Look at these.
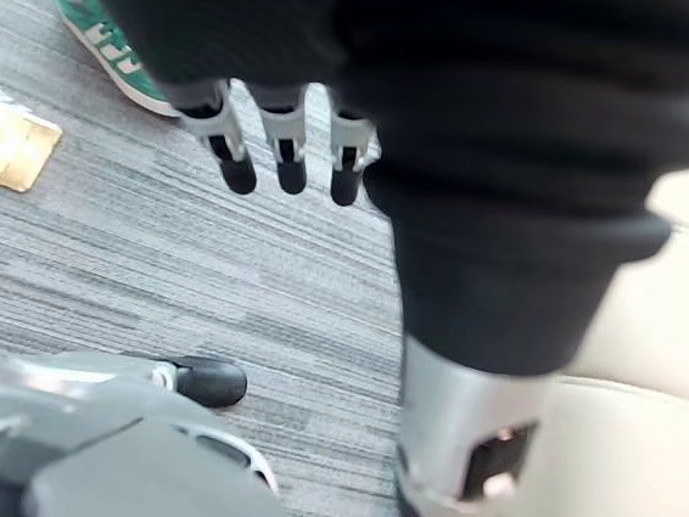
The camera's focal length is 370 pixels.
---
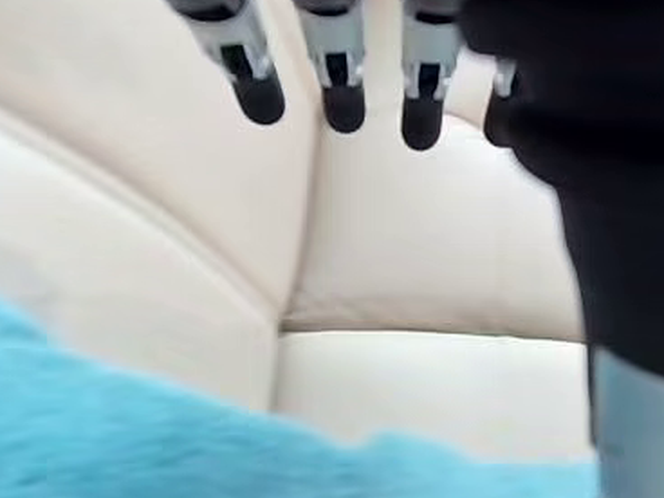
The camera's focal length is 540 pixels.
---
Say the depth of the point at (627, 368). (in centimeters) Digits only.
6.0
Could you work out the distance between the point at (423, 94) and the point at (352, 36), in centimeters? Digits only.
2.9
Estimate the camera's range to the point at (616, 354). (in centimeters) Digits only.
6.1
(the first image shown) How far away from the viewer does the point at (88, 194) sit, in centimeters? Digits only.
50.8
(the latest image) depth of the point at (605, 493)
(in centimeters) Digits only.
7.2
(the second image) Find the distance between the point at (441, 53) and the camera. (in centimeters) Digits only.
14.8
